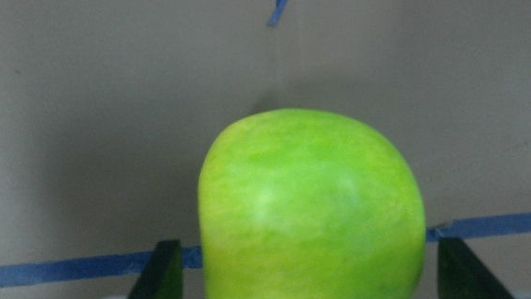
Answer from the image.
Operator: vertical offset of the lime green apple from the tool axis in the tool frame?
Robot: 2.1 cm up
